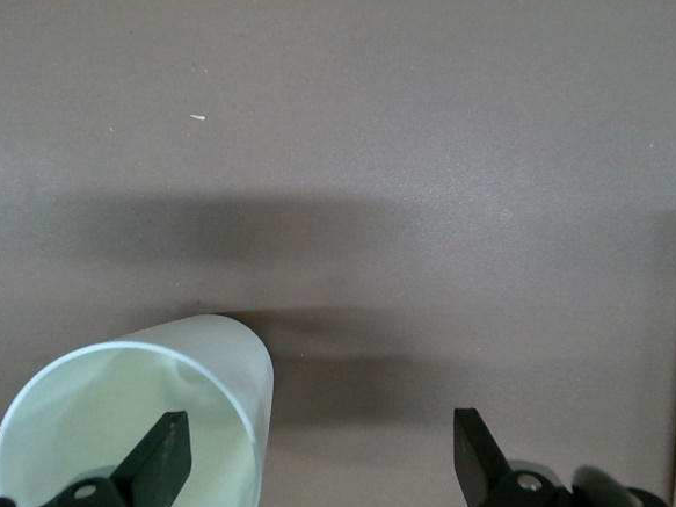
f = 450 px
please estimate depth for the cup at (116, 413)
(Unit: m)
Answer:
I'd say 0.178 meters.
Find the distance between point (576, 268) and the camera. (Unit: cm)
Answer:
Looks like 19.9 centimeters.
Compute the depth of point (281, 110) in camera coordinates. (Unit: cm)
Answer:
Maybe 19.8 centimeters.
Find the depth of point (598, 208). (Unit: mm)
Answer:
197 millimeters from the camera.
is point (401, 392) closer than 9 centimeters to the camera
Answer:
no
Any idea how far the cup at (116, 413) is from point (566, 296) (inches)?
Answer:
I'd say 7.8 inches.
